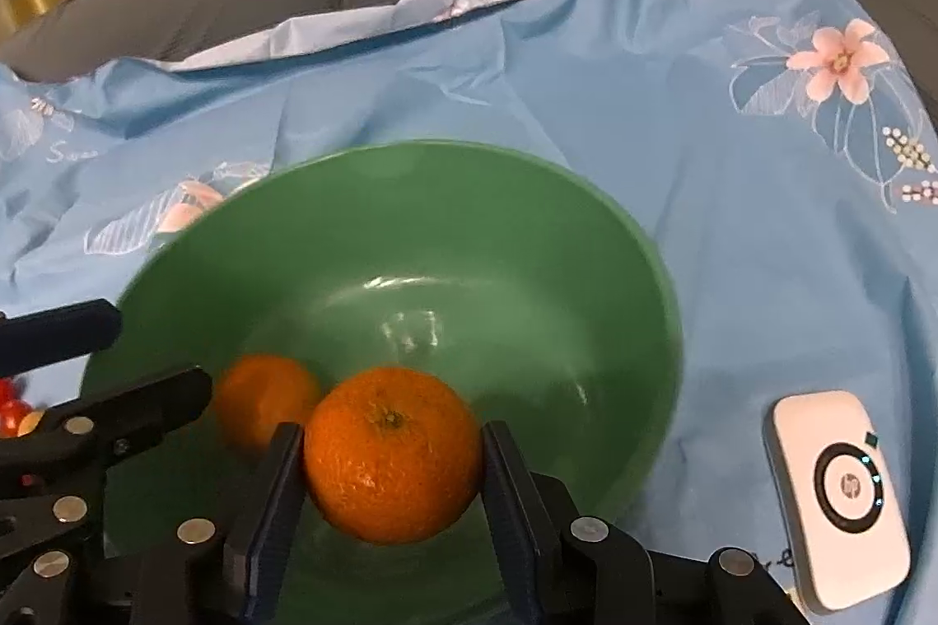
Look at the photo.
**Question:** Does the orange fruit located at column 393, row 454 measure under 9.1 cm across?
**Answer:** Yes

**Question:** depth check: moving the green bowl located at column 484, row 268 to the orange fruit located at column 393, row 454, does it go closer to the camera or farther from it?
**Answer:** Closer

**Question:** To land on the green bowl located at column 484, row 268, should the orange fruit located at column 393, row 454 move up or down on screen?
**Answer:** Up

